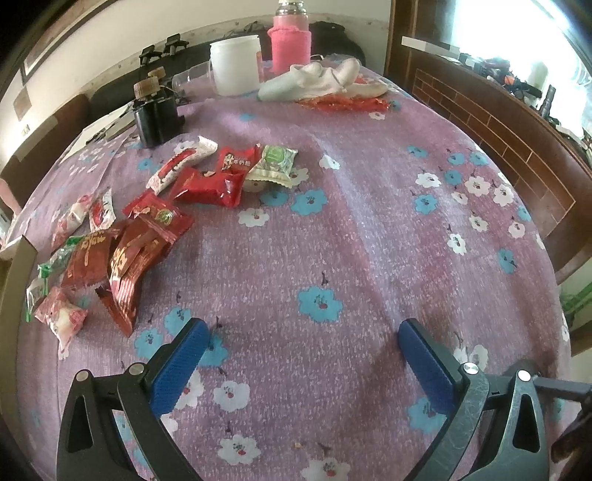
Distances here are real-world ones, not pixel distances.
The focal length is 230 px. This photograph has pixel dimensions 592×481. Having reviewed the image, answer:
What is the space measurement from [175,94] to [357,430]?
0.470 meters

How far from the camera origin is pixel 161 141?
211mm

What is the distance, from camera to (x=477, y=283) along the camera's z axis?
0.388 feet

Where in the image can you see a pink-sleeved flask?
(290,41)

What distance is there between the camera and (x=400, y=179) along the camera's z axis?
171 mm

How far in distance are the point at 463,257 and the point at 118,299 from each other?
22.6 centimetres

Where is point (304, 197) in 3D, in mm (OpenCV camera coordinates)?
(2, -40, 158)

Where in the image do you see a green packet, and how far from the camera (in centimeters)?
(275, 163), 15.6 centimeters

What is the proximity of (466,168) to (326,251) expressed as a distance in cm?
17.1

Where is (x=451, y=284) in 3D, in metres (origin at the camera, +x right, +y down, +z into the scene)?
(0.093, 0.019, 0.119)

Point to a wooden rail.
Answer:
(518, 140)

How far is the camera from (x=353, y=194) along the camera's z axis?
15.7cm

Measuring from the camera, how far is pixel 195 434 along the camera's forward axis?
0.254 feet

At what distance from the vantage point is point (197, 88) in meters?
0.288

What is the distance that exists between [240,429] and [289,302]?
71 millimetres

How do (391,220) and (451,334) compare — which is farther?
(391,220)

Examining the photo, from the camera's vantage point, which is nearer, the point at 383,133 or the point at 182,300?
the point at 182,300

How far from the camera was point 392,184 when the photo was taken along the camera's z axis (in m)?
0.167

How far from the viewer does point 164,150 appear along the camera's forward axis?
0.678ft

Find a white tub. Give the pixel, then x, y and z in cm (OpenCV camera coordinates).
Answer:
(235, 64), at (-10.2, -28.9, 24.8)

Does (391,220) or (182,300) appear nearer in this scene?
(182,300)
